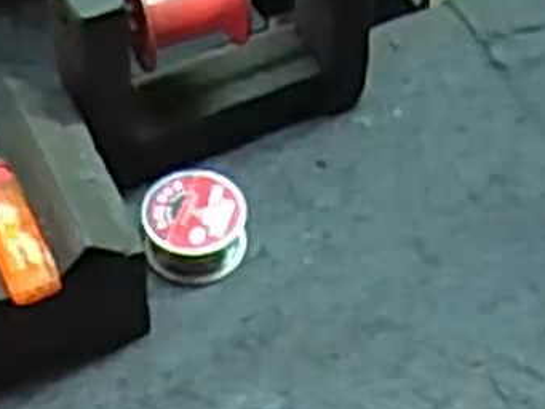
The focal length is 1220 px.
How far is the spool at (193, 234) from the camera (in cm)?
65.5
